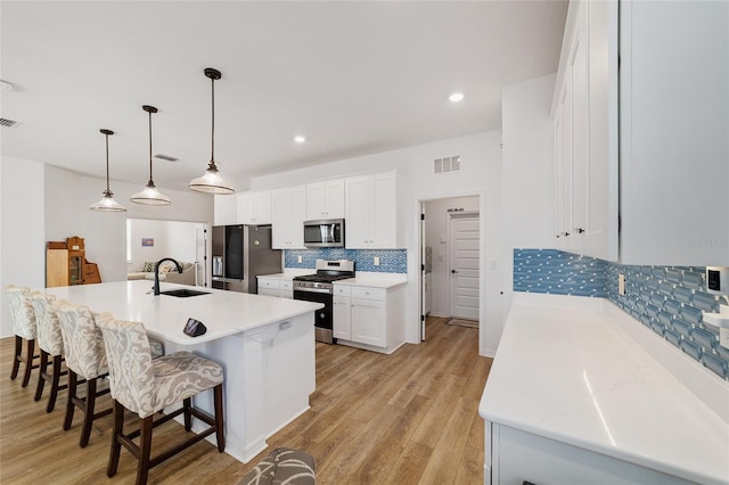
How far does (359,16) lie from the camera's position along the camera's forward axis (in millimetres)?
1778

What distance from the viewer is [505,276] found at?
2.68 m

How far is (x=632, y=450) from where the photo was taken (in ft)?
2.38

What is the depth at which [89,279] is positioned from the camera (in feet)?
17.4

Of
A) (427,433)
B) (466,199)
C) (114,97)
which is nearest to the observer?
(427,433)

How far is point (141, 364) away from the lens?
5.11ft

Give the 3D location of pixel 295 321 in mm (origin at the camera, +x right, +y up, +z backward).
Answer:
(-547, -629, -2291)

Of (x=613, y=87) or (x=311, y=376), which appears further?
(x=311, y=376)

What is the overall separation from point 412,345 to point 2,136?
5.86 m

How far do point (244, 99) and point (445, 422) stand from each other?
133 inches

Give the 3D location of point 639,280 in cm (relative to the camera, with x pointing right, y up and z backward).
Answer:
(139, -19, -146)

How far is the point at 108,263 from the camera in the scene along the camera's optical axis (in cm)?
577

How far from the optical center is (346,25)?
1854mm

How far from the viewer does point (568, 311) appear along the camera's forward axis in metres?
2.13

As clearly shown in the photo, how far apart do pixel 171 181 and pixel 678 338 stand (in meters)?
7.50

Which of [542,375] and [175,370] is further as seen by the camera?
[175,370]

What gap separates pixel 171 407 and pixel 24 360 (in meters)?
2.05

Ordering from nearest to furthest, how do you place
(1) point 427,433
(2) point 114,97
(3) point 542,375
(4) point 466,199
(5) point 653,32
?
(5) point 653,32 < (3) point 542,375 < (1) point 427,433 < (2) point 114,97 < (4) point 466,199

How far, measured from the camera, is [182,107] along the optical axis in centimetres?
292

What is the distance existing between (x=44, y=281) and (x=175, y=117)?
4.02m

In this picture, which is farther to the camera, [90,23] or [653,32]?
[90,23]

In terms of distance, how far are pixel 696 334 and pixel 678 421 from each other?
0.35m

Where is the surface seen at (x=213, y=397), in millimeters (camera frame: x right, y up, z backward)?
(-1067, -1099, -2039)
